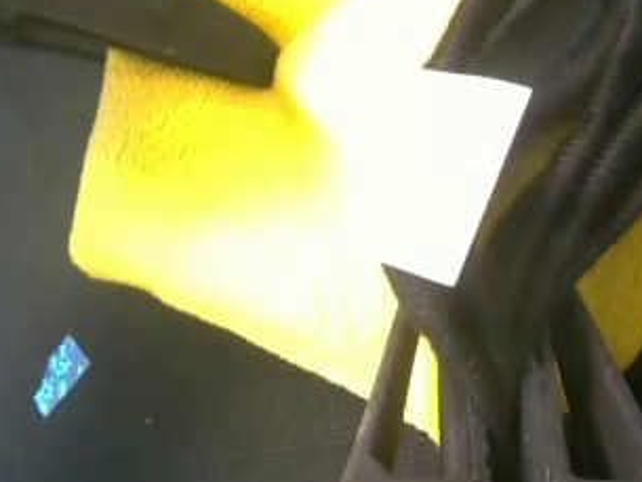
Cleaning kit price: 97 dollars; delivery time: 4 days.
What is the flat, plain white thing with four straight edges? It looks like a blank white tag or piece of paper.
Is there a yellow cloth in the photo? Yes, there is.
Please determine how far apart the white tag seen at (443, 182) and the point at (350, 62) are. 6.3 centimeters
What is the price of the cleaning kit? The cleaning kit costs 97 dollars.
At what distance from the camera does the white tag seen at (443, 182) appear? 9.7 centimeters
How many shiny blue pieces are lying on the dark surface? Just one.
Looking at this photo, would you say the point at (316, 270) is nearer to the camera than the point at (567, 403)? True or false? false
